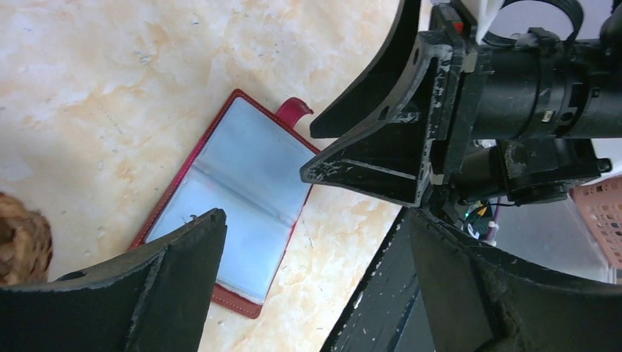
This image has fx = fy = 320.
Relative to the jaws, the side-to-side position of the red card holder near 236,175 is 6 centimeters left.
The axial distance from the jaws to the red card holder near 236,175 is 8 centimeters.
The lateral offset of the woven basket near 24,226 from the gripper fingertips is 12 centimeters left.
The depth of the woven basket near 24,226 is 13 centimeters.
